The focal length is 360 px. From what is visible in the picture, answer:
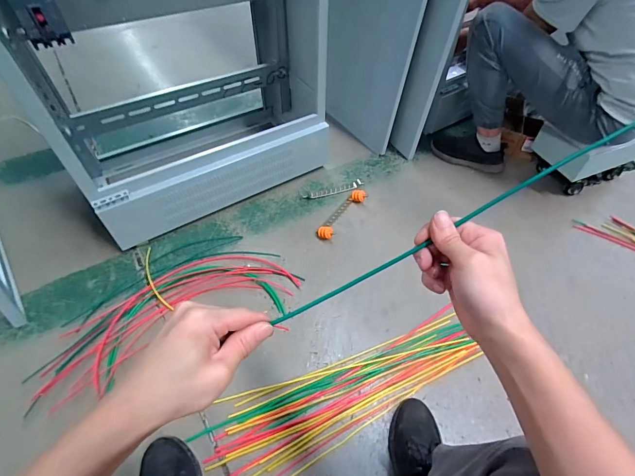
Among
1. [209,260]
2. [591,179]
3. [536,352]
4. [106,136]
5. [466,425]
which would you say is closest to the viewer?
[536,352]

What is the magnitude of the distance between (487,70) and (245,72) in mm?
729

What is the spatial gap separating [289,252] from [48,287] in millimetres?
618

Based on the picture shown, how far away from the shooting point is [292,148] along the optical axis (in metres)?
1.161

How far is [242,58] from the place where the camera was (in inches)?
81.09

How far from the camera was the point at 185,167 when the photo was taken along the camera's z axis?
1.037 metres

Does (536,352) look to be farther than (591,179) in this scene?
No

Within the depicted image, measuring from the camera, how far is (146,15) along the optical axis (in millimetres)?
886

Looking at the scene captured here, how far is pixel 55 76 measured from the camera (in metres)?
1.572

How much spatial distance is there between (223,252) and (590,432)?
3.094 ft

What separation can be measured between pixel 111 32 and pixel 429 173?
4.837ft

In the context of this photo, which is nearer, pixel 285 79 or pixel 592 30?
pixel 592 30

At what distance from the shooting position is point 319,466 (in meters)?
0.729

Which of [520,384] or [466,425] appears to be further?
[466,425]

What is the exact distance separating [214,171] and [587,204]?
123.9cm

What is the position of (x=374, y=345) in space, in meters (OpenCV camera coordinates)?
(0.146, 0.268, 0.889)

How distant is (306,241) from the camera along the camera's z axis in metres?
1.083

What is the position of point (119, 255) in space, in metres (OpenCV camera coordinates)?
(-0.545, 0.049, 1.046)

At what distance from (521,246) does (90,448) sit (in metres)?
1.072

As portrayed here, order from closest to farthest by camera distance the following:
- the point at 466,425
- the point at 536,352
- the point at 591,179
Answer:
the point at 536,352 → the point at 466,425 → the point at 591,179

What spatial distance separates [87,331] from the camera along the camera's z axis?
2.992 ft

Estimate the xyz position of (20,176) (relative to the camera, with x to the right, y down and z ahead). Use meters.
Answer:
(-0.978, -0.205, 1.272)

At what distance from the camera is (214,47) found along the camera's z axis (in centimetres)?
196.3
